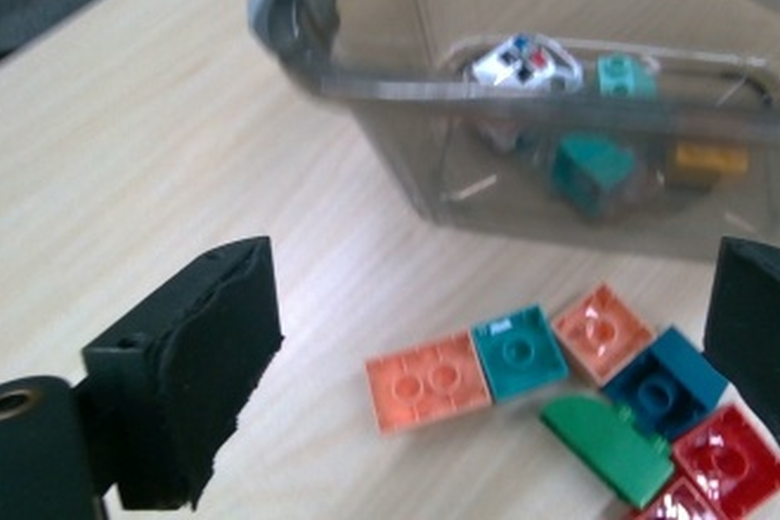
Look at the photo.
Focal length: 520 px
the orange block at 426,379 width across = 3.1 cm
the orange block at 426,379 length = 4.6 cm
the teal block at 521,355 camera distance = 22.1 cm
